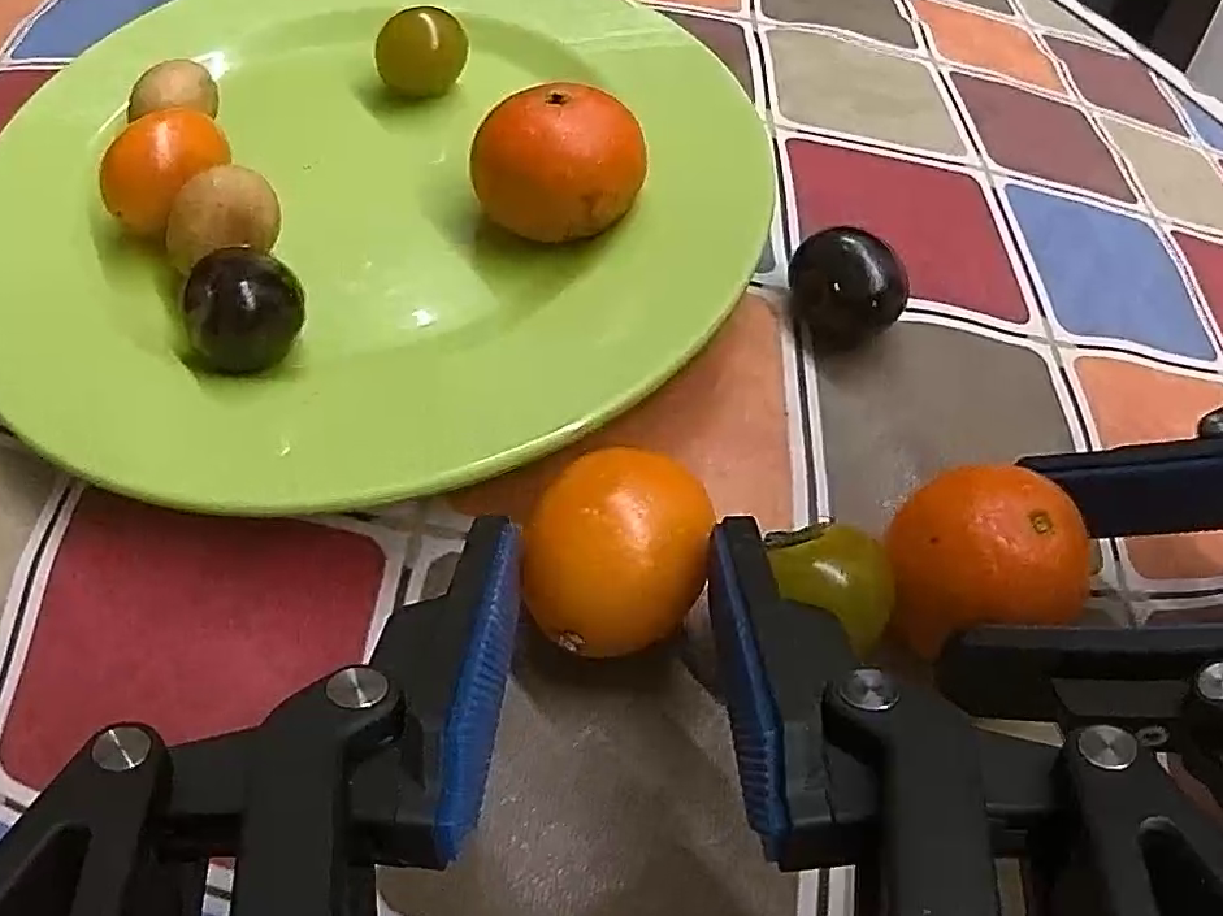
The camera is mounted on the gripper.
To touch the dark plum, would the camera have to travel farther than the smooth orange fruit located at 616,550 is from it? yes
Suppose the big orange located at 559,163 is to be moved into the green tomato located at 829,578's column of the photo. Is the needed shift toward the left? no
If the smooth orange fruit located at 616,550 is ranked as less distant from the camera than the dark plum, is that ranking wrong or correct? correct
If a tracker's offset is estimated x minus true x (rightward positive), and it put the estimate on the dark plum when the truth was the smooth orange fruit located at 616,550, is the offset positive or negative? positive
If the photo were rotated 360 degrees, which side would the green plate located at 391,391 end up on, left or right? left
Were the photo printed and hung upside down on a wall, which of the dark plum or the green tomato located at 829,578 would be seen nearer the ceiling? the green tomato
